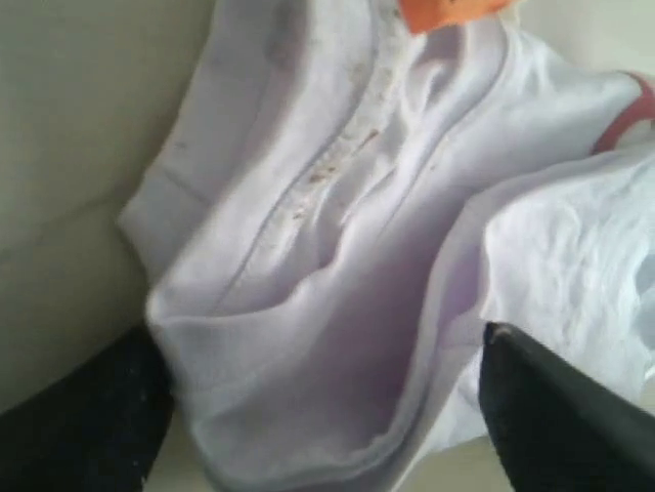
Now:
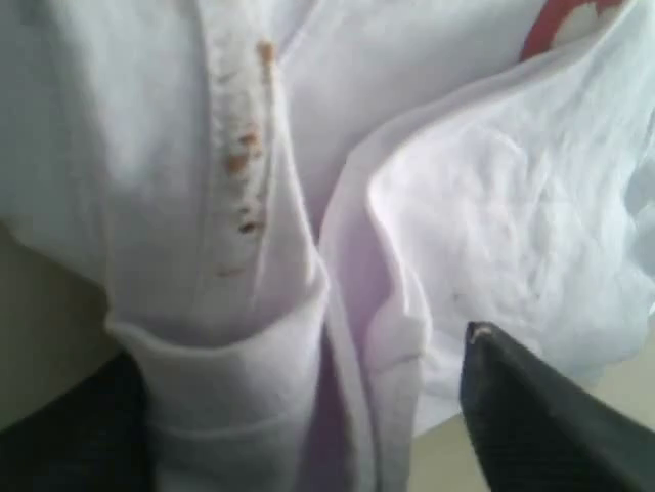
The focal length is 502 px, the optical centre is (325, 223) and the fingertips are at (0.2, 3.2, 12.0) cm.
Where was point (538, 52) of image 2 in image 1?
[606, 150]
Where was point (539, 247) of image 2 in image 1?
[575, 303]
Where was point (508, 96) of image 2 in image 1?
[583, 179]
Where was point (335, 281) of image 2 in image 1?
[439, 287]
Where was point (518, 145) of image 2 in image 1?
[578, 217]
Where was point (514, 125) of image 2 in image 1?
[579, 201]
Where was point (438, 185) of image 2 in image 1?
[522, 236]
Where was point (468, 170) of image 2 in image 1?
[542, 230]
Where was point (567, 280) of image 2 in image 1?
[590, 335]
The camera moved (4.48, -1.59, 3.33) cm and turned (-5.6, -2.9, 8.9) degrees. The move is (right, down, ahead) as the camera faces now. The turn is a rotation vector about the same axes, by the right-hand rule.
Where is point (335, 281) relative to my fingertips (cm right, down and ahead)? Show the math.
In image 1: (439, 287)
Lens distortion: small
With the camera's turn undone = (439, 287) rotated by (5.6, 2.9, -8.9) degrees = (470, 218)
Parallax in x = 470 − 335 = 135 px
Pixels from centre = 470 − 325 = 145 px
Depth = (focal length × move right − pixels from centre × move ahead) ÷ parallax = (502 × 4.48 − 145 × 3.33) ÷ 135 = (2248.96 − 482.85) ÷ 135 = 1766.11 ÷ 135 = 13.1 cm
Right of the camera = (x − centre x) × depth ÷ focal length = (335 − 325) × 13.1 ÷ 502 = 0.3 cm
Down from the camera = (y − centre y) × depth ÷ focal length = (281 − 223) × 13.1 ÷ 502 = 1.5 cm
From the fingertips = (right, down, depth) − fingertips = (0.3, 1.5, 13.1) − (0.2, 3.2, 12.0) = (0.1, -1.7, 1.1) cm
Between the fingers? no
